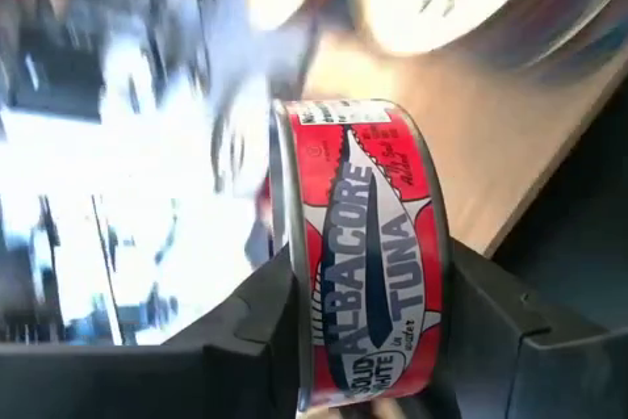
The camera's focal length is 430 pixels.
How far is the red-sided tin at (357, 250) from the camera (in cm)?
9.0
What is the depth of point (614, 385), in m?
0.044
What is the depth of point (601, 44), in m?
0.180
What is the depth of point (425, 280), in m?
0.088
